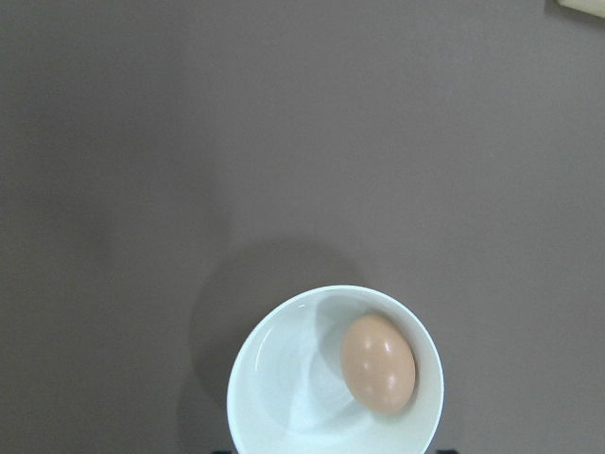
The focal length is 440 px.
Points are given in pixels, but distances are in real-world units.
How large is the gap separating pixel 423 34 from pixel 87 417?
1.043ft

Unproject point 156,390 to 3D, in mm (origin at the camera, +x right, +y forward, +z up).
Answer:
(-88, 264, -97)

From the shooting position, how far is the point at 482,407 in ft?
1.000

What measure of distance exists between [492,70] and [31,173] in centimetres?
29.8

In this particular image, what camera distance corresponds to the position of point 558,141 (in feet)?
1.019

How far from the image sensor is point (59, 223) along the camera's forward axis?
25.3cm

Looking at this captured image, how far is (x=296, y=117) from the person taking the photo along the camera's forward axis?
277mm

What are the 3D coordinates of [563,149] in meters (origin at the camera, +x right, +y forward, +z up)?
(0.185, 0.312, 0.057)

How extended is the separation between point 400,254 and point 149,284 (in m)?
0.159

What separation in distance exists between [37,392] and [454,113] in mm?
311

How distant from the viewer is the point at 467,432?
303mm

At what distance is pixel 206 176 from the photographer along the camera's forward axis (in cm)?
26.8

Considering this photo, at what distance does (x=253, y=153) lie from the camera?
27.2 cm

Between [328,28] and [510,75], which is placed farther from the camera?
[510,75]

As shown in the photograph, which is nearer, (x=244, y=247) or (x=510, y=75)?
(x=244, y=247)

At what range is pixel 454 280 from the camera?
0.299 m

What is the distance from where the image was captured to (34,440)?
253 mm

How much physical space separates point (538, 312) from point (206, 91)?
0.270 meters

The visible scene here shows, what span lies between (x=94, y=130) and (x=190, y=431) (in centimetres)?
18.9

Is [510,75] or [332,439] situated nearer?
[332,439]

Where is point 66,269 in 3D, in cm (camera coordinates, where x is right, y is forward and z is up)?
(-13.7, 25.4, -2.3)
